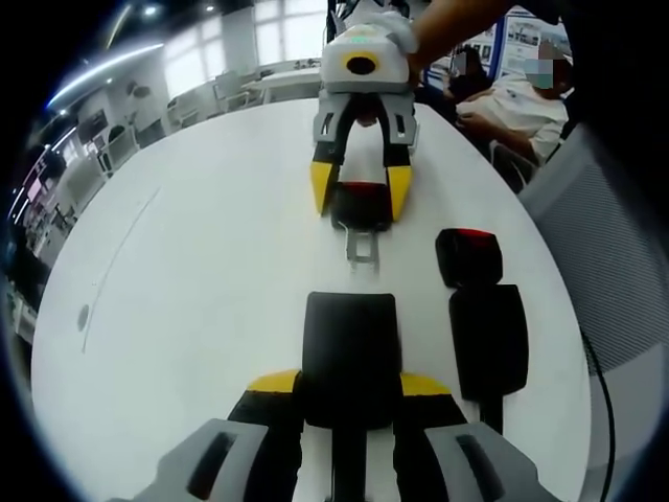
Q1. Kindly provide the distance between the spot at (204,380) and the spot at (435,377).
[a] 15.4 centimeters
[b] 24.5 centimeters
A1. a

Q2. Kindly provide the distance between the spot at (382,191) and the spot at (326,355).
[a] 10.4 centimeters
[b] 14.8 centimeters
A2. b

Q3. Kindly provide the distance between the spot at (486,223) and the spot at (260,329).
[a] 23.8 centimeters
[b] 74.9 centimeters
[c] 42.2 centimeters
A3. a

